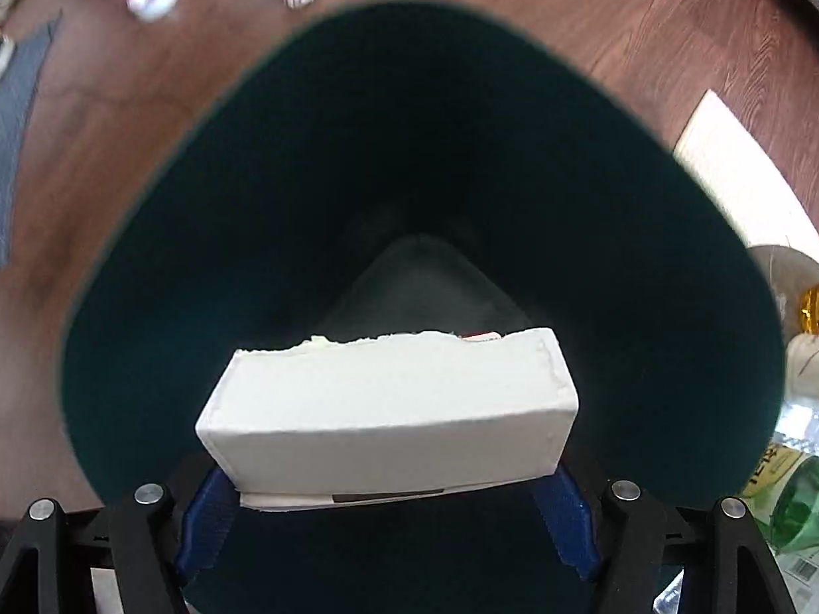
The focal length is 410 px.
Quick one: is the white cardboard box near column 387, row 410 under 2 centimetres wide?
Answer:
Nope.
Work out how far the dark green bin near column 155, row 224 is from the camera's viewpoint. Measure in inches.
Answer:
Approx. 4.7 inches.
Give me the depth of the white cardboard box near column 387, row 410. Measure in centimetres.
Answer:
Approx. 7.3 centimetres.
